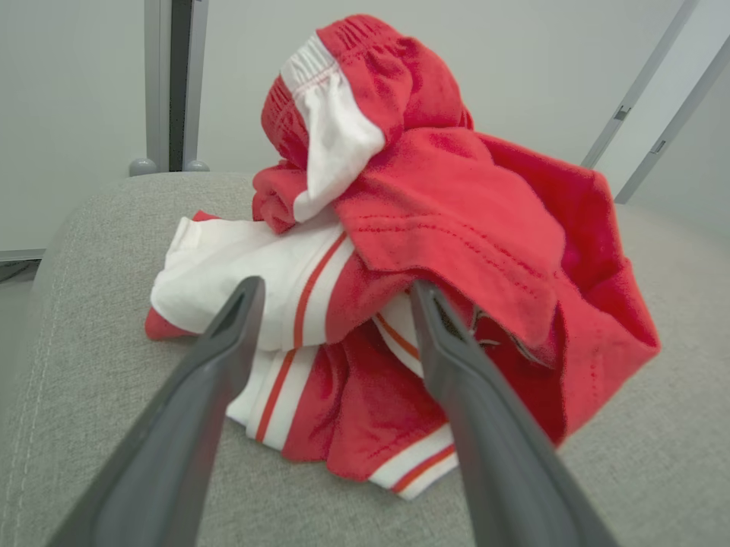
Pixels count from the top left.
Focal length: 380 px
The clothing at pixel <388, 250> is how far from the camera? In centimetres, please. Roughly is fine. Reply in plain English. The scene depth at the clothing at pixel <388, 250> is 11 centimetres.
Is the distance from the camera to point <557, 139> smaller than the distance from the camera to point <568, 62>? Nope
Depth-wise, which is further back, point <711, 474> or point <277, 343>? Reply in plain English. Of point <711, 474> and point <277, 343>, the more distant from the viewpoint is point <711, 474>.
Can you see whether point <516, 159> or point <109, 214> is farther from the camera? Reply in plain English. Between point <109, 214> and point <516, 159>, the one that lies farther from the camera is point <109, 214>.
